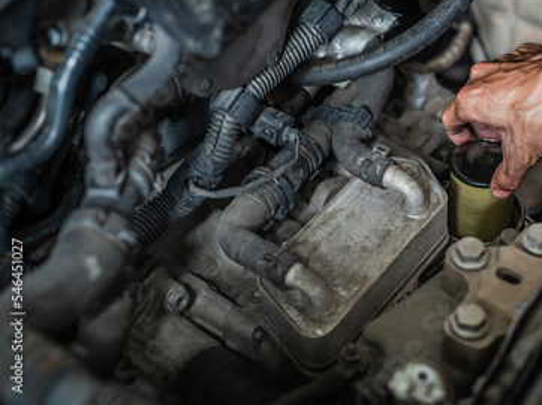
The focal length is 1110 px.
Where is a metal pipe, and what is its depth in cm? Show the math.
Position in the image: (406, 190)
Edges: (388, 168), (422, 212)
Span in the image = √((422 - 388)² + (212 - 168)²) = 56 px
Physical span ≈ 5.0 cm
Depth = focal length · physical span / span in the image = 1110 · 5.0 / 56 = 99.1 cm
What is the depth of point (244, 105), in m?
0.955
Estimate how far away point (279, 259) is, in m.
0.919
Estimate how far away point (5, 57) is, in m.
0.857
